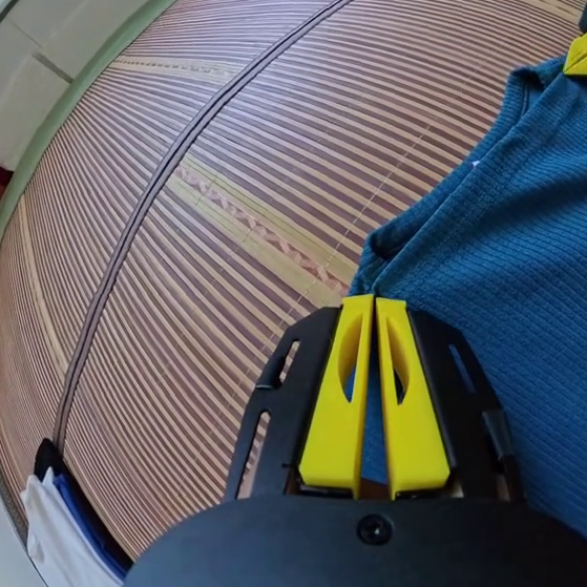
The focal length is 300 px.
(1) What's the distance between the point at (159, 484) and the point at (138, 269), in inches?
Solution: roughly 9.2 in
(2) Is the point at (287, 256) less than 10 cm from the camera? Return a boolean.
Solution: false
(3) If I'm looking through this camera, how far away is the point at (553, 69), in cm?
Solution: roughly 15.4 cm
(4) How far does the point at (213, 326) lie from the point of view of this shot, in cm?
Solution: roughly 25.6 cm
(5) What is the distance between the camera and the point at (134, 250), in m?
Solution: roughly 0.330 m
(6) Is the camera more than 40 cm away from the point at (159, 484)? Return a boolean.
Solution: false
